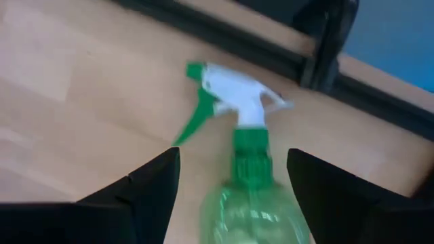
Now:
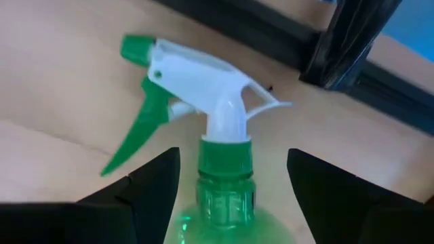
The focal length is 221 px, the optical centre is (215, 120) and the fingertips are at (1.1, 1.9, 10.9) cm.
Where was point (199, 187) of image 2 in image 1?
[233, 161]
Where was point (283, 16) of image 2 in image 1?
[284, 49]
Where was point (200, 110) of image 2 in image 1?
[234, 108]
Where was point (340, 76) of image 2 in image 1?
[321, 81]
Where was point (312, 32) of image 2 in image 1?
[302, 57]
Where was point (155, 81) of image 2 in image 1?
[206, 89]
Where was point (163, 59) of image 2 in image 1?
[211, 75]
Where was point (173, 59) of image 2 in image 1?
[217, 75]
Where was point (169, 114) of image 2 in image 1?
[214, 110]
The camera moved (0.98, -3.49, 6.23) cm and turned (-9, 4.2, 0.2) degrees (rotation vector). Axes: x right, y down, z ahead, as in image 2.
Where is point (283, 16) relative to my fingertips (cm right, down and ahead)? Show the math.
In image 1: (284, 49)
Lens distortion: small
With the camera's turn undone = (284, 49) rotated by (9, -4.2, -0.2) degrees = (270, 10)
Parallax in x = 270 - 283 = -13 px
Pixels from centre = 270 - 215 = 55 px
Depth = (focal length × move right - pixels from centre × move ahead) / parallax = (221 × 0.98 - 55 × 6.23) / (-13) = (216.58 - 342.65) / (-13) = -126.07 / (-13) = 9.7 cm
Right of the camera = (x - centre x) × depth / focal length = (283 - 215) × 9.7 / 221 = 3.0 cm
Down from the camera = (y - centre y) × depth / focal length = (16 - 120) × 9.7 / 221 = -4.6 cm
Offset = (right, down, depth) - fingertips = (3.0, -4.6, 9.7) - (1.1, 1.9, 10.9) = (1.9, -6.5, -1.2) cm
Between the fingers? no
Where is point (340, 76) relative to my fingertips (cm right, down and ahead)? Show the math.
In image 1: (321, 81)
Lens distortion: small
With the camera's turn undone = (321, 81) rotated by (9, -4.2, -0.2) degrees = (305, 45)
Parallax in x = 305 - 340 = -35 px
Pixels from centre = 305 - 215 = 90 px
Depth = (focal length × move right - pixels from centre × move ahead) / parallax = (221 × 0.98 - 90 × 6.23) / (-35) = (216.58 - 560.7) / (-35) = -344.12 / (-35) = 9.8 cm
Right of the camera = (x - centre x) × depth / focal length = (340 - 215) × 9.8 / 221 = 5.5 cm
Down from the camera = (y - centre y) × depth / focal length = (76 - 120) × 9.8 / 221 = -2.0 cm
Offset = (right, down, depth) - fingertips = (5.5, -2.0, 9.8) - (1.1, 1.9, 10.9) = (4.4, -3.9, -1.1) cm
Between the fingers? no
